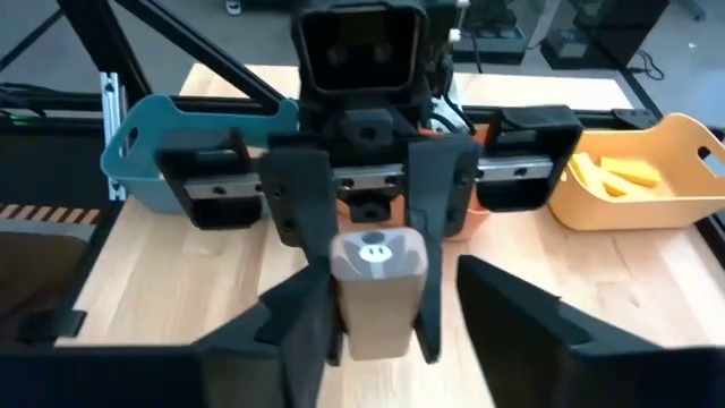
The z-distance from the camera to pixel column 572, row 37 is 209.5 centimeters.
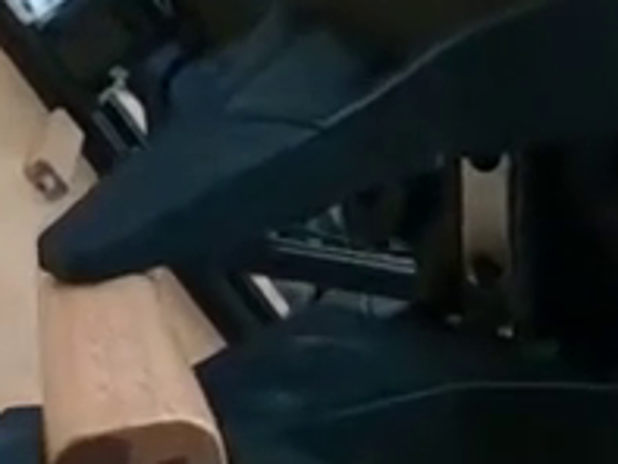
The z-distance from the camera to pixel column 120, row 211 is 12.5 centimeters.
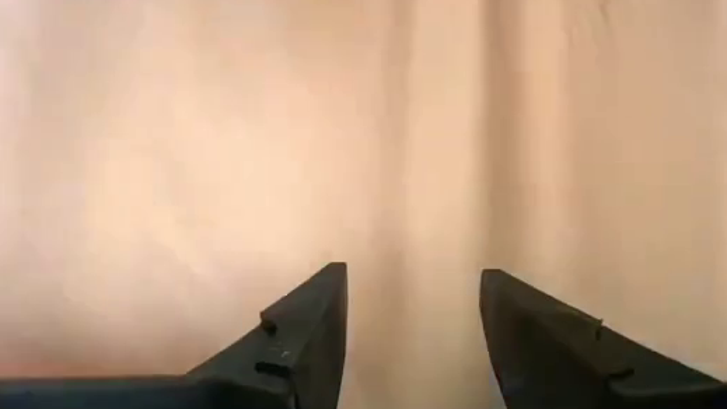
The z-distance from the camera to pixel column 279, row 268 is 21.2 centimeters.
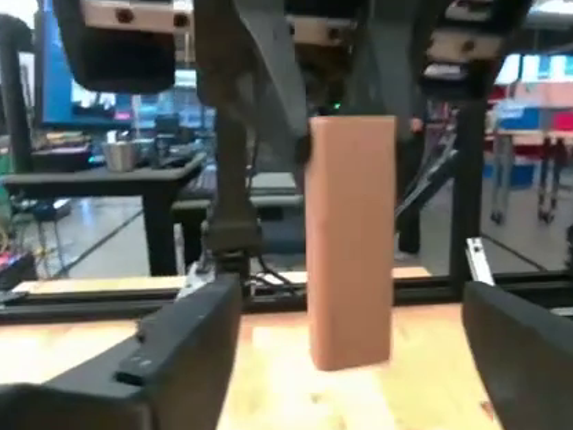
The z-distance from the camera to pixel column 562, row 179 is 396.8 centimeters.
